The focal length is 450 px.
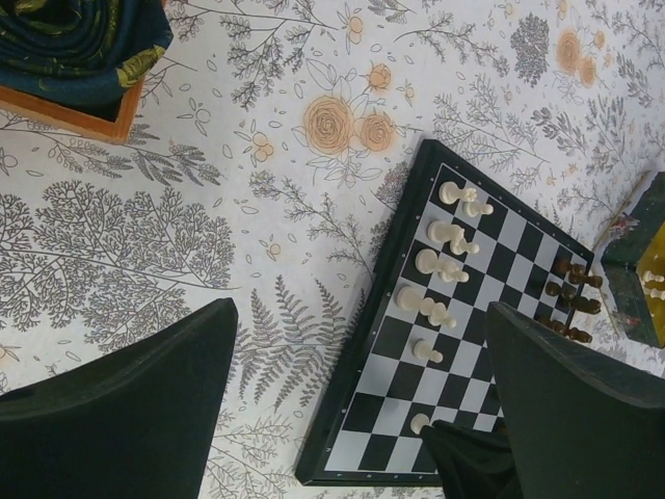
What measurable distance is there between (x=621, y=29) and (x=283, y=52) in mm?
414

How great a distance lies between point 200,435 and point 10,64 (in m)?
0.16

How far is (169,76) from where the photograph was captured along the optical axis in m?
0.26

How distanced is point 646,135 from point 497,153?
0.939ft

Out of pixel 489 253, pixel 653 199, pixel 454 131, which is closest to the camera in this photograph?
pixel 454 131

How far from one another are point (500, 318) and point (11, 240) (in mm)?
235

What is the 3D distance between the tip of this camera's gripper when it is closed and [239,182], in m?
0.17

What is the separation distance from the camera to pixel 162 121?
10.15 inches

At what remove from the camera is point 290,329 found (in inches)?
12.65

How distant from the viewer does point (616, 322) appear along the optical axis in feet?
1.85

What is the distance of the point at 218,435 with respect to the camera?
1.010ft

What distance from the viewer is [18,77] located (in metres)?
0.17

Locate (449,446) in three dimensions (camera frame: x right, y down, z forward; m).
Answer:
(0.081, 0.137, 0.302)

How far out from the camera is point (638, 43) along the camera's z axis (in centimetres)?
48.9

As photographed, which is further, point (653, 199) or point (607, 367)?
point (653, 199)

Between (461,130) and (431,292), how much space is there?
14.0 cm

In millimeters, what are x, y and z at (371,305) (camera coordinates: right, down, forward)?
(30, 42, 340)

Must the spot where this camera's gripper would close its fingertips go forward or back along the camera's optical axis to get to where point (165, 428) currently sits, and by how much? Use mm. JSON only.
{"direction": "back", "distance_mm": 51}

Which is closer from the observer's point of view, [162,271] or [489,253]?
[162,271]

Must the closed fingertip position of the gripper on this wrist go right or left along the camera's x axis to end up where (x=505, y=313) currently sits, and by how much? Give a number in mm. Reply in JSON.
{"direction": "right", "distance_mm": 40}

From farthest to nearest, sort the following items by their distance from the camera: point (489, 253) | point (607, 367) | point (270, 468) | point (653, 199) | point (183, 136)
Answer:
point (653, 199), point (489, 253), point (270, 468), point (183, 136), point (607, 367)

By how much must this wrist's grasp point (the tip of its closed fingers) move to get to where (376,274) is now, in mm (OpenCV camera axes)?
(25, 0, 200)

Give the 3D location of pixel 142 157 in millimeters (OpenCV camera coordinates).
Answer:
(-104, -51, 256)

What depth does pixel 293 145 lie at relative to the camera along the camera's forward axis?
29.9 cm

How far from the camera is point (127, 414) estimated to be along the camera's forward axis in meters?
0.08

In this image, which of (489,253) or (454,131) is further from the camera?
(489,253)
